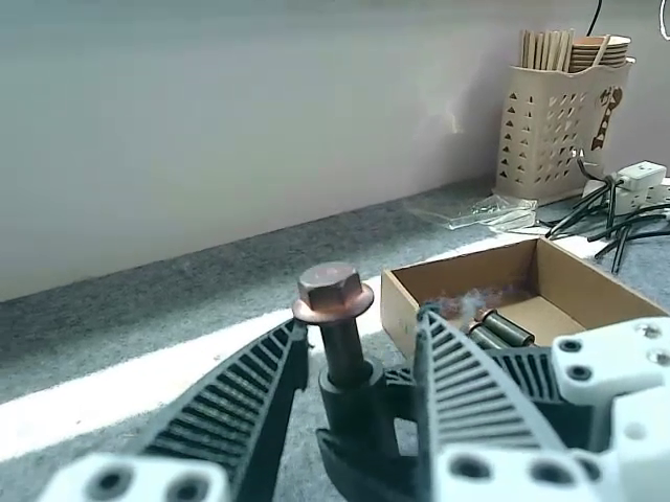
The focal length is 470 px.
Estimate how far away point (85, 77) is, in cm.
39.1
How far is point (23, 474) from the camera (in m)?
0.267
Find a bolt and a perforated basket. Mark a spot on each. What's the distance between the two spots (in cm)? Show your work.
Bolt: at (333, 297), depth: about 11.7 cm
Perforated basket: at (557, 112), depth: about 53.1 cm
Gap across the image: about 30.0 cm
Depth gap = 53.1 - 11.7 = 41.4 cm
Straight-line distance = sqrt(gap across the image^2 + depth gap^2) = sqrt(30.0^2 + 41.4^2) = 51.1 cm
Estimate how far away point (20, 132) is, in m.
0.384
